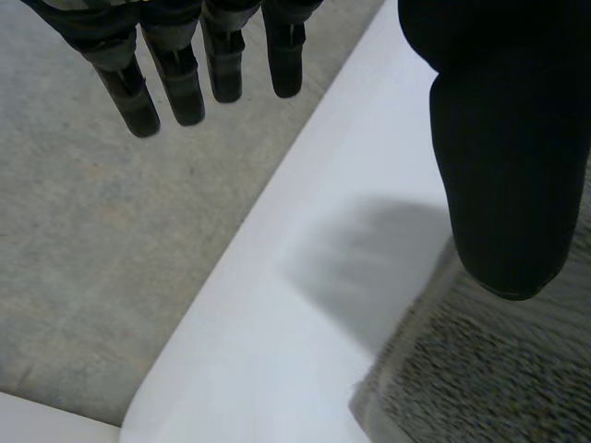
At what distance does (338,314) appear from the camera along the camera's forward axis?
237 mm

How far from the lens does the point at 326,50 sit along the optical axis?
1.766 feet

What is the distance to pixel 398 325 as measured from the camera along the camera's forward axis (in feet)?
0.63

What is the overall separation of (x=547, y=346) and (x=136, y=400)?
52.3cm

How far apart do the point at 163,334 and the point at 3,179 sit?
10.96 inches

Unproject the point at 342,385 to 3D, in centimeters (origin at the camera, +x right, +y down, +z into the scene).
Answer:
(2.5, 8.9, 20.0)

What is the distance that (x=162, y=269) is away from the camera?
0.50 meters

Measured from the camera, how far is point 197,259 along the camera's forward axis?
1.700ft

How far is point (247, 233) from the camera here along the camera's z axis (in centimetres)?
49.3

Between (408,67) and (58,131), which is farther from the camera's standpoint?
(58,131)

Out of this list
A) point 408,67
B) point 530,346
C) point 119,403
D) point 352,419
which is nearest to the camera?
point 530,346

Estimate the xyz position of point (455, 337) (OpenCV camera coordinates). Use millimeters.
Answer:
(70, 50, 159)

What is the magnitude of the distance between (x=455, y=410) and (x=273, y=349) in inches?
6.29

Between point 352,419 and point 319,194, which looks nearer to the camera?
point 352,419

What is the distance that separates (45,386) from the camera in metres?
0.47

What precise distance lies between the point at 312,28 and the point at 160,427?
54.8cm

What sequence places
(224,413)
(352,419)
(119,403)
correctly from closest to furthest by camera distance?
1. (352,419)
2. (224,413)
3. (119,403)

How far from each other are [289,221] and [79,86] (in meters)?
0.31

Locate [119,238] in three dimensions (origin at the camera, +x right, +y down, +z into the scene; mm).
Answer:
(-234, 19, 478)

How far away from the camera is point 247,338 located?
0.33 metres

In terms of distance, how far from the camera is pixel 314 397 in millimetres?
213

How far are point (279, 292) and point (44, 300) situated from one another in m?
0.34

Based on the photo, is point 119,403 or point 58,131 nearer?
point 58,131
